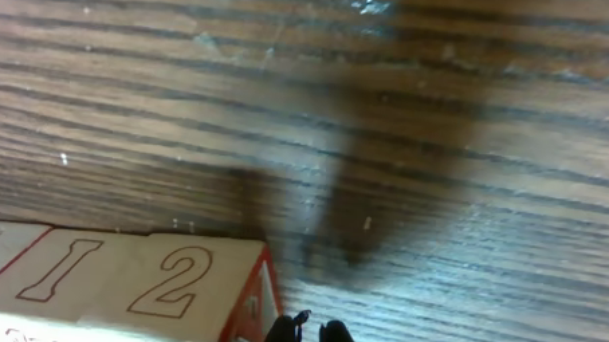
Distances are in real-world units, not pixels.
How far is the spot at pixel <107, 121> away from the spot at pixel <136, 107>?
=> 0.9 centimeters
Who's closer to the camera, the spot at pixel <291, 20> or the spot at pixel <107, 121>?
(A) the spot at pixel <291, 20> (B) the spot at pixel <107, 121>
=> A
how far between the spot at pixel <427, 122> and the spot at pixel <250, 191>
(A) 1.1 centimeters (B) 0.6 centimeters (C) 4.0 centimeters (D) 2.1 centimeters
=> C
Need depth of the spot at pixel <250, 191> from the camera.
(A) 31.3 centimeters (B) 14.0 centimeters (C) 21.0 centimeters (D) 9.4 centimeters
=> D
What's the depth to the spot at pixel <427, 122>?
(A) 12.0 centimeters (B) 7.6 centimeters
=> B
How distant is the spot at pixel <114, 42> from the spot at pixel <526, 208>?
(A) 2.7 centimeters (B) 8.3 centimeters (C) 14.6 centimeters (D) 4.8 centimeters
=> B
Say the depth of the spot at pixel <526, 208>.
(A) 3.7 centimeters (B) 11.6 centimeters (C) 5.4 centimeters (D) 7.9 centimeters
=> D
